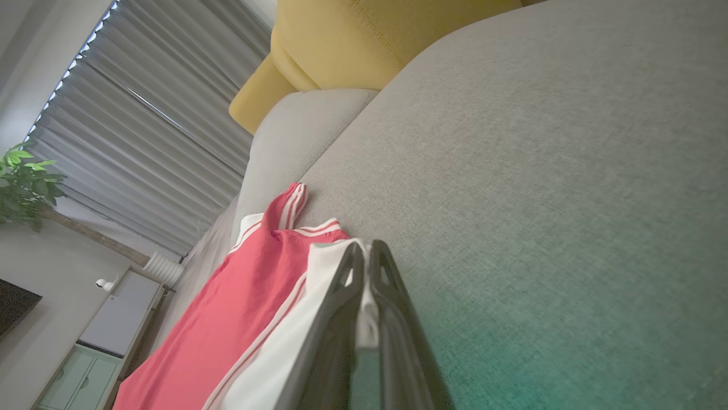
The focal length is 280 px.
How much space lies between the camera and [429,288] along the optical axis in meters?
0.158

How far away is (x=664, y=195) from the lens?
10.5cm

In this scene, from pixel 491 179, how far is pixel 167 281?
140.73 inches

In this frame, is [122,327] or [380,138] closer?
[380,138]

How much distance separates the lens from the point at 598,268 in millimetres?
109

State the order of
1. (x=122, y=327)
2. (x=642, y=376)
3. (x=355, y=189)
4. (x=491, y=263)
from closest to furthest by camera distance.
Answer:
1. (x=642, y=376)
2. (x=491, y=263)
3. (x=355, y=189)
4. (x=122, y=327)

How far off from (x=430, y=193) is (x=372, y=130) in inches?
6.95

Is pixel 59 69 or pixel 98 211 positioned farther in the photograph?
pixel 98 211

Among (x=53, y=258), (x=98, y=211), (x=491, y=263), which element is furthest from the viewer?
(x=98, y=211)

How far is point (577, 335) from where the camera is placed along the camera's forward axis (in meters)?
0.102

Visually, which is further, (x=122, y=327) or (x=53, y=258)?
(x=53, y=258)

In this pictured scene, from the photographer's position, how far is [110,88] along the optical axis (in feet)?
9.338

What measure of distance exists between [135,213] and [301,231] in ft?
13.770

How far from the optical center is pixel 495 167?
17.3 cm

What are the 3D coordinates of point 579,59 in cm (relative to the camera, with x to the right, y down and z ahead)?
(13.9, -10.9, 17.5)

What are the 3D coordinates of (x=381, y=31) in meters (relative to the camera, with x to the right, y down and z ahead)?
(0.033, -0.371, 0.520)

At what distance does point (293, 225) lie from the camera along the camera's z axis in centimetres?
32.4

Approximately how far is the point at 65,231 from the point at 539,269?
4120 mm

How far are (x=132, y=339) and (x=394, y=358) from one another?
2.883 m

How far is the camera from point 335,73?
2.999 feet

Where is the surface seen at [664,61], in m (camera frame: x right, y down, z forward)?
(0.153, -0.085, 0.133)

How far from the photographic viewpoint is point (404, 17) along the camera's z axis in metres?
0.506

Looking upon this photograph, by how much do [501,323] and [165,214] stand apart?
428.7cm
